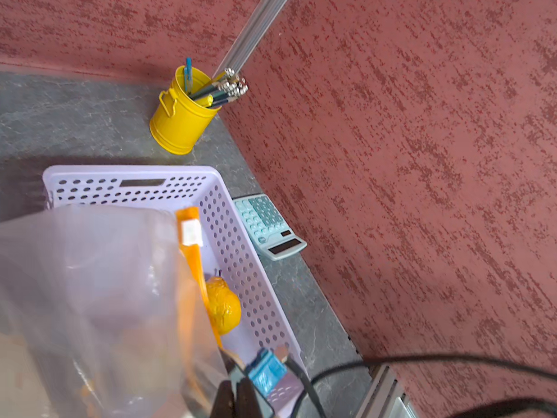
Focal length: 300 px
> Would you say the purple basket @ [87, 170] is behind the spot at [286, 246], depth-wise, from the camera's view? Answer yes or no.
No
> For the log: distance between the spot at [345, 194] and the purple basket @ [87, 170] (centimetres)? A rough figure will do. Number only.
50
> what is distance between the spot at [310, 83] and the spot at [250, 317]
Measure in centimetres. A rough figure will do. Number only.
47
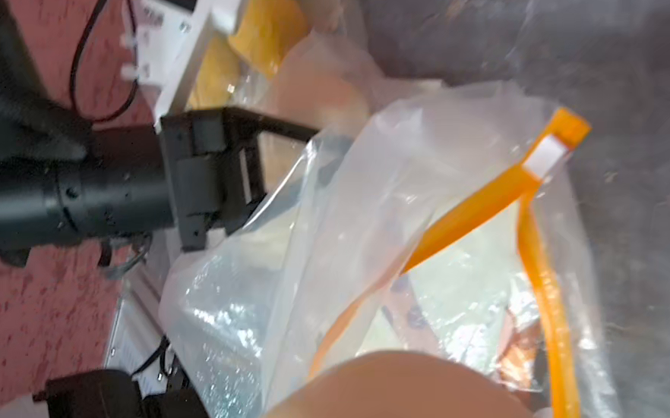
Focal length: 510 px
> Would you say the spot at [583, 29] is behind the spot at [16, 290], depth-wise, from the camera's view? Answer yes or no.
No
> For the log: distance between the spot at [140, 212] and the spot at [16, 290] (centimetres)? A rough figure will do. Number only.
51
> what is distance between the spot at [138, 347] and the spot at [48, 391]
Measure in centimetres. A rough figure will do. Number only.
25
